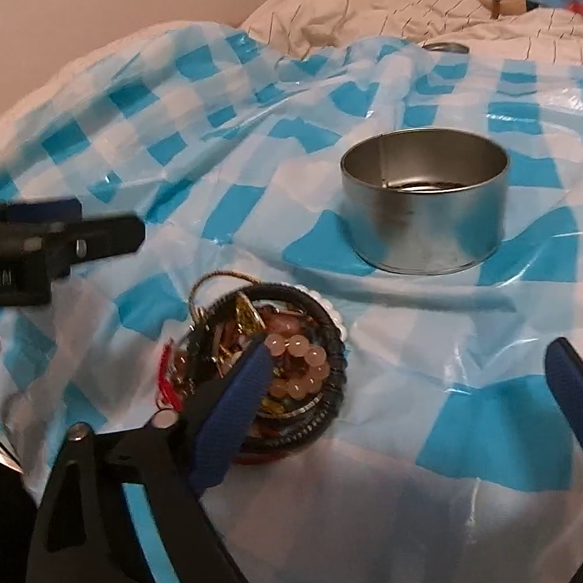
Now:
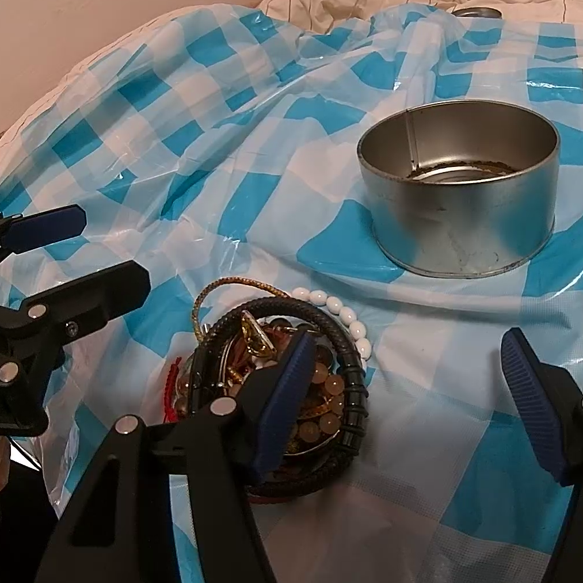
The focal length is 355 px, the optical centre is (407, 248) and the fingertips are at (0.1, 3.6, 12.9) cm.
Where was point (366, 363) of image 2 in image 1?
[344, 342]
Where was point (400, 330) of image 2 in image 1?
[372, 317]
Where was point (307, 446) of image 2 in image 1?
[291, 407]
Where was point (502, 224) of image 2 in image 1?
[460, 229]
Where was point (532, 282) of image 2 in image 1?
[484, 276]
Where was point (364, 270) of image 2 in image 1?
[341, 268]
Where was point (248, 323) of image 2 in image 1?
[243, 304]
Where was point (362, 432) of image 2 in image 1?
[342, 395]
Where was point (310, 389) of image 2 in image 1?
[291, 364]
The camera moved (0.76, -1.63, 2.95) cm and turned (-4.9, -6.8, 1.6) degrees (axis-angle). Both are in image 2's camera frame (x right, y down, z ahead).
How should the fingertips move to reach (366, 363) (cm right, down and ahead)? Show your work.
Match in image 1: (344, 342)
Lens distortion: small
Without the rotation = (344, 342) rotated by (4.9, 6.8, -1.6) degrees = (390, 310)
Disparity in y = 310 − 363 = -53 px
Pixels from centre = 310 − 248 = 62 px
Depth = (focal length × move down − pixels from centre × move ahead) / disparity = (355 × (-1.63) − 62 × 2.95) / (-53) = (-578.65 − 182.9) / (-53) = -761.55 / (-53) = 14.4 cm
Right of the camera ≈ -1.7 cm
Down from the camera ≈ 4.9 cm
From the fingertips = (right, down, depth) − fingertips = (-1.7, 4.9, 14.4) − (0.1, 3.6, 12.9) = (-1.8, 1.3, 1.5) cm
Between the fingers? maybe
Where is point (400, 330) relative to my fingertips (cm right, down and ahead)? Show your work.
Match in image 1: (372, 317)
Lens distortion: small
Without the rotation = (372, 317) rotated by (4.9, 6.8, -1.6) degrees = (416, 286)
Disparity in y = 286 − 330 = -44 px
Pixels from centre = 286 − 248 = 38 px
Depth = (focal length × move down − pixels from centre × move ahead) / disparity = (355 × (-1.63) − 38 × 2.95) / (-44) = (-578.65 − 112.1) / (-44) = -690.75 / (-44) = 15.7 cm
Right of the camera = (x − centre x) × depth / focal length = (400 − 407) × 15.7 / 355 = -0.3 cm
Down from the camera = (y − centre y) × depth / focal length = (330 − 248) × 15.7 / 355 = 3.6 cm
From the fingertips = (right, down, depth) − fingertips = (-0.3, 3.6, 15.7) − (0.1, 3.6, 12.9) = (-0.4, 0.0, 2.8) cm
Between the fingers? no
